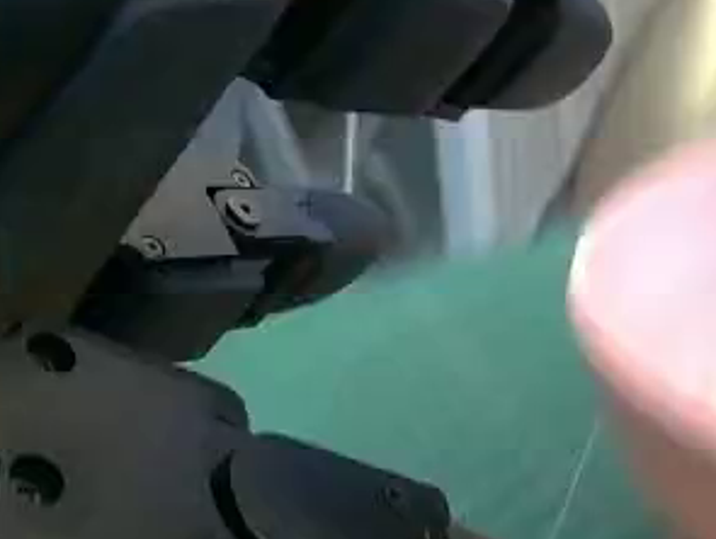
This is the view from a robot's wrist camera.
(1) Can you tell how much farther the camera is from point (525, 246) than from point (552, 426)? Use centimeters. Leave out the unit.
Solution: 15.2
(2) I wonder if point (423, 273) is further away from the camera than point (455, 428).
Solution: yep
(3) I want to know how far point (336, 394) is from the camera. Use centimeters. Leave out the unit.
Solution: 41.2
